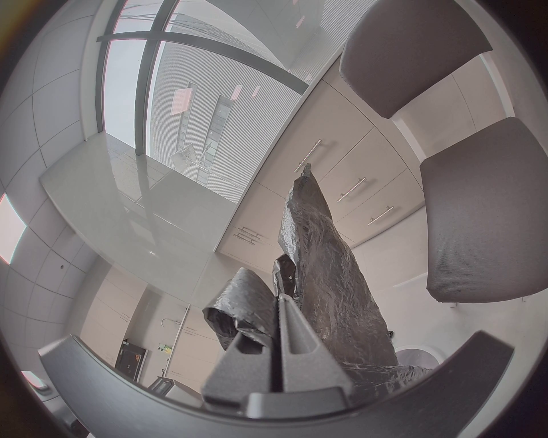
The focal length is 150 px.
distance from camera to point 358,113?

It's roughly 35.5 centimeters from the lens.

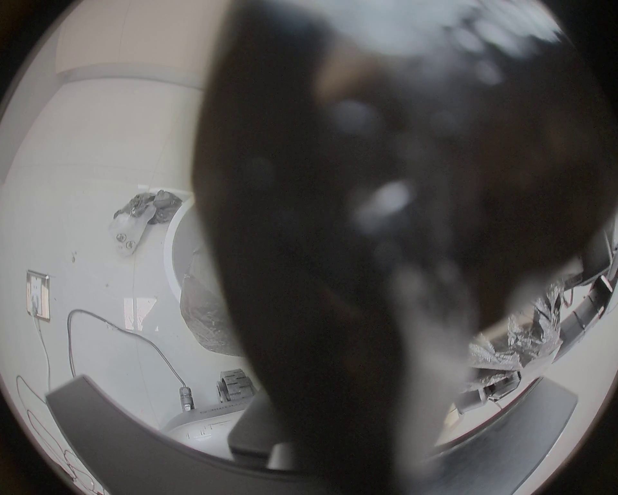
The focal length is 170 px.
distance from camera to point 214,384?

It's roughly 33.5 centimeters from the lens.

